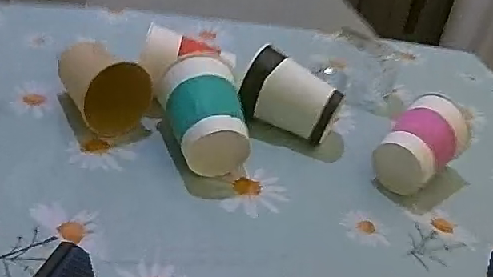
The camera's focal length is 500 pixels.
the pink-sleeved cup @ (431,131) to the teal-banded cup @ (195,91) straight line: 8in
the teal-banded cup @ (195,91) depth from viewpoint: 16in
